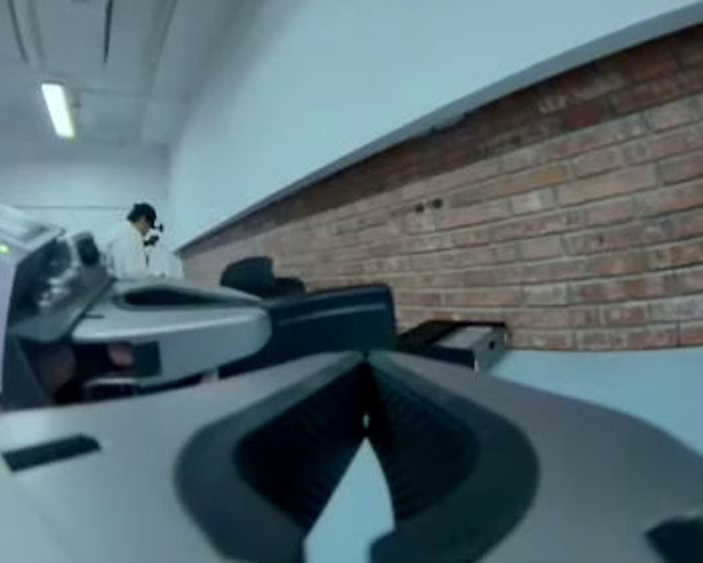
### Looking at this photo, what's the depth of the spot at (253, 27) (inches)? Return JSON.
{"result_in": 53.3}

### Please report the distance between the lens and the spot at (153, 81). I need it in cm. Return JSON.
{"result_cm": 228.4}

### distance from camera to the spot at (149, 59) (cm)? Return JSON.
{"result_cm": 204.8}

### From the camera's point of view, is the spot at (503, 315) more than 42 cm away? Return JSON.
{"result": true}

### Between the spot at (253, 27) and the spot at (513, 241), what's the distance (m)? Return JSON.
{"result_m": 1.858}

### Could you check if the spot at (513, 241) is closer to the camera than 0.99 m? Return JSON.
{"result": true}

